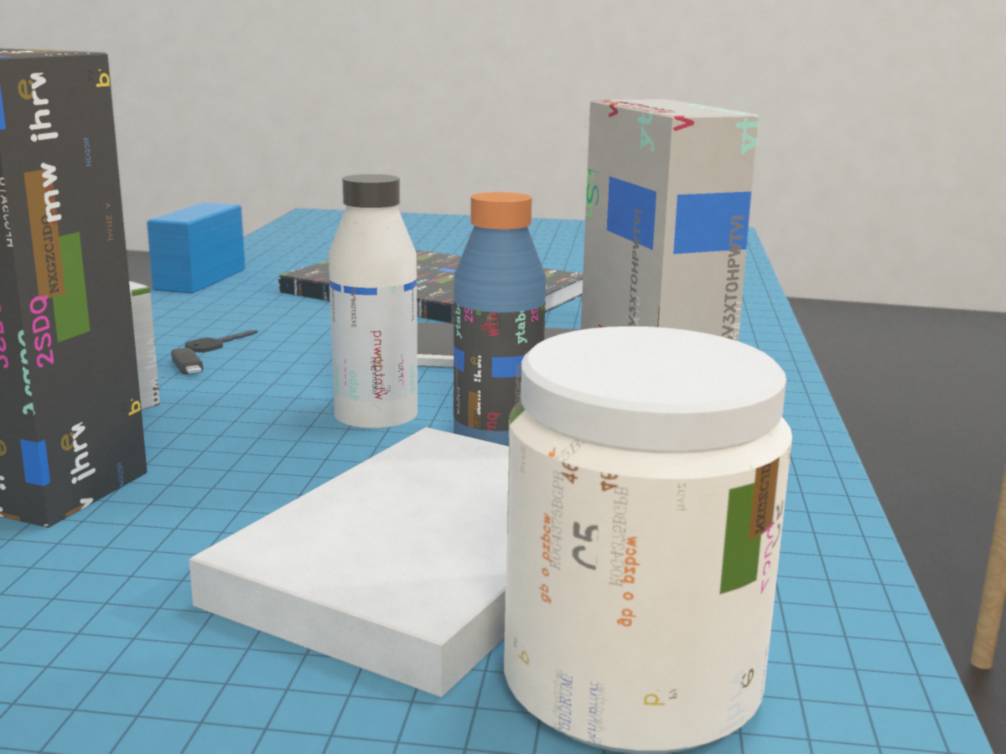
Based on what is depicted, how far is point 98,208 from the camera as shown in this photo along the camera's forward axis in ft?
1.557

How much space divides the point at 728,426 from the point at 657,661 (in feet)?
0.240

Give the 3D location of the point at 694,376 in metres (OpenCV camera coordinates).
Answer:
(0.056, 0.000, 0.322)

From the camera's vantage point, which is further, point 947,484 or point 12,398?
point 947,484

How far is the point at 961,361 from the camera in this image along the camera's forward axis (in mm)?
2866

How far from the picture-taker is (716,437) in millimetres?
303

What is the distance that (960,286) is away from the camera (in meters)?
3.358

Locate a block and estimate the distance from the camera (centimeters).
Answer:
[195,247], 85.3 centimeters

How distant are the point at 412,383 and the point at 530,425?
0.278 meters

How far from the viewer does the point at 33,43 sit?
12.480ft

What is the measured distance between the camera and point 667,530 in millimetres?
306

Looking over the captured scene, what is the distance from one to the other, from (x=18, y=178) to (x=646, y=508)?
0.288 meters

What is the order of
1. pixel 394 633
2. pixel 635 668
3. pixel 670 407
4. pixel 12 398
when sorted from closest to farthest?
pixel 670 407 < pixel 635 668 < pixel 394 633 < pixel 12 398

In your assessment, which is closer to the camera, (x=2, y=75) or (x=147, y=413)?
(x=2, y=75)

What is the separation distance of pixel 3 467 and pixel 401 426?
20.3 centimetres

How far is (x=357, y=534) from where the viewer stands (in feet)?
1.402

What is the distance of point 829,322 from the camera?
10.499 feet

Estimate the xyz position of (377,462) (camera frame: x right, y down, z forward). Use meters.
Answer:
(-0.057, 0.039, 0.495)

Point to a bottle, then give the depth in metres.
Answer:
(373, 307), 0.571 metres
